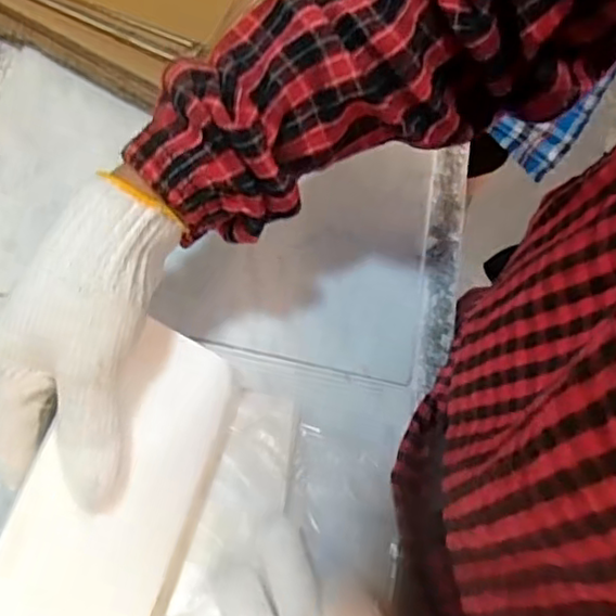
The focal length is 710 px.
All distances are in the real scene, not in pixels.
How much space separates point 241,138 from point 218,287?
0.524 feet

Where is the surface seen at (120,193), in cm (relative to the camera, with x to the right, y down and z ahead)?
(-7.9, -4.8, 29.1)

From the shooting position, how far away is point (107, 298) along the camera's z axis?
11.36 inches

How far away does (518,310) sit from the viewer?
269 millimetres

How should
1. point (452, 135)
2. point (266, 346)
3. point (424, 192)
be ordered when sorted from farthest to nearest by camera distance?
point (424, 192) > point (266, 346) > point (452, 135)

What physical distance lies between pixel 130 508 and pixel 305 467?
0.11 meters

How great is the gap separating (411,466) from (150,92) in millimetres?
284

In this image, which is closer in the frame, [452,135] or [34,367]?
[34,367]

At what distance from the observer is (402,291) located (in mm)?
451

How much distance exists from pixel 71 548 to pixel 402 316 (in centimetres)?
23.4

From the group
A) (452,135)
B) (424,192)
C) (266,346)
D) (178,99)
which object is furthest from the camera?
(424,192)

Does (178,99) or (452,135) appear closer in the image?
(178,99)

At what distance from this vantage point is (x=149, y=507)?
32.9cm

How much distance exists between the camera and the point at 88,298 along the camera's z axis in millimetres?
285

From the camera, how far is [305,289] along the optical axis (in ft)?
1.43

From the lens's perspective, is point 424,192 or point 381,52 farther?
point 424,192

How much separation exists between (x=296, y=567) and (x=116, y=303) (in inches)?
6.02

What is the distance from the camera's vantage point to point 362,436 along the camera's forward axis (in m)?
0.41

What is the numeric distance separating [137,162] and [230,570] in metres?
0.20

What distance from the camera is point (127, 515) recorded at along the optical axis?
1.054 feet

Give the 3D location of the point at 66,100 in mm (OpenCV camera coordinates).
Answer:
(-170, -146, 475)

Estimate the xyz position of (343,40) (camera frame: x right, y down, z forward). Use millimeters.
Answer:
(15, -115, 296)

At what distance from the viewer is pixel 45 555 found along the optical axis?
299 millimetres
